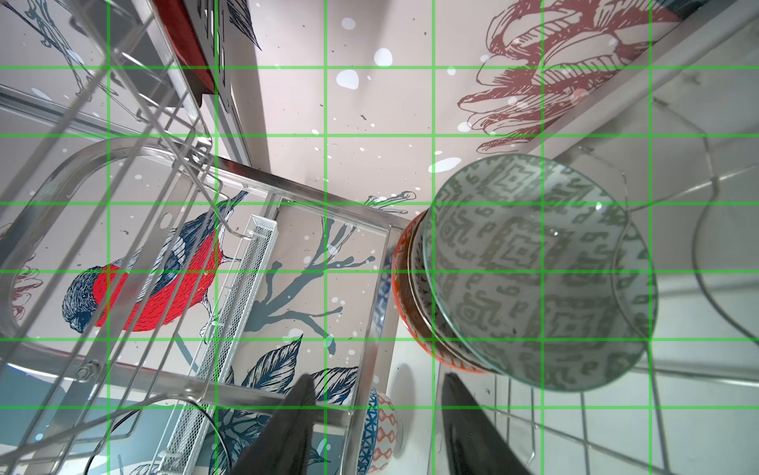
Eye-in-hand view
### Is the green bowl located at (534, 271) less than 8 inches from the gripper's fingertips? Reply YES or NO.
YES

